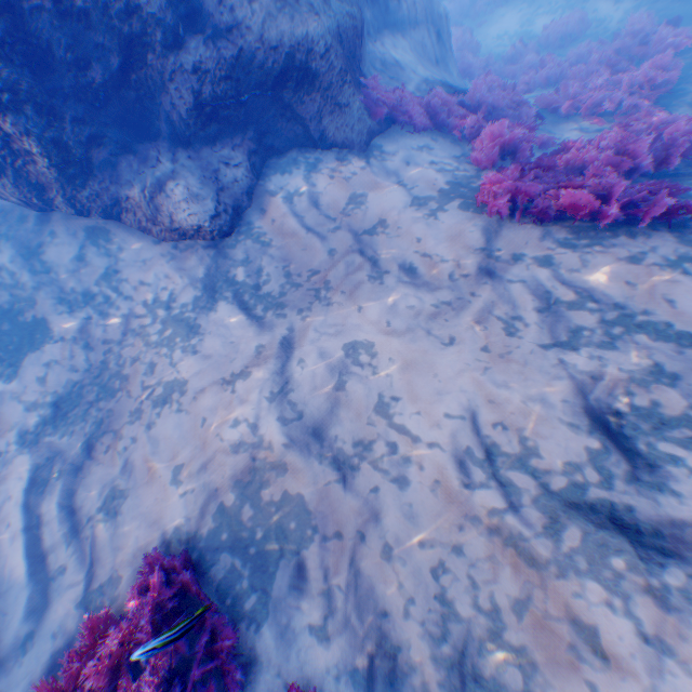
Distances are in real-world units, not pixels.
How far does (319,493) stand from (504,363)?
7.15 feet

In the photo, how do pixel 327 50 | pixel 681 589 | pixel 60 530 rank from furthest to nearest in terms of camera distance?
pixel 327 50 > pixel 60 530 > pixel 681 589

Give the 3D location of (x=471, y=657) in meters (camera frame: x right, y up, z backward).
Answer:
(0.84, -2.08, -2.31)

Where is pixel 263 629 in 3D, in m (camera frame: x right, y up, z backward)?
(-0.65, -2.24, -2.73)

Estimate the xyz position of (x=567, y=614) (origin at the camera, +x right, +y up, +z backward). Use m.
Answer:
(1.47, -1.78, -2.29)

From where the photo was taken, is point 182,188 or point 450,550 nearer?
point 450,550

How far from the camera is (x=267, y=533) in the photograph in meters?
3.14

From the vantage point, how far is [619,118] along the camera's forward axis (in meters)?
7.11

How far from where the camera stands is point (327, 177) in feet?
20.0

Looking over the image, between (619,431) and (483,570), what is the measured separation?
1555 mm

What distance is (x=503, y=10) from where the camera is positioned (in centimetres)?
1390

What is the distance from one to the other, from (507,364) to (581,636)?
205 cm

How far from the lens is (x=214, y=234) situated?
5.82 m

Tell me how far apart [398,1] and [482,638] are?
39.3ft

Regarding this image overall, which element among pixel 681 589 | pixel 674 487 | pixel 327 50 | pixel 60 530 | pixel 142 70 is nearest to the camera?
pixel 681 589

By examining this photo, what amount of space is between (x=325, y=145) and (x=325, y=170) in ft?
1.85

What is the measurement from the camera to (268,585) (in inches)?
114

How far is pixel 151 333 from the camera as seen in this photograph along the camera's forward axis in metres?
5.26

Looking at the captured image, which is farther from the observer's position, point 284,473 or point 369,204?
point 369,204

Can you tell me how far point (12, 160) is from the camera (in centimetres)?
504

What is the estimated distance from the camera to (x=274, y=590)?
2.87 metres

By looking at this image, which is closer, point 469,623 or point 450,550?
point 469,623

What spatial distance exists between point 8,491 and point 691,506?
22.8ft
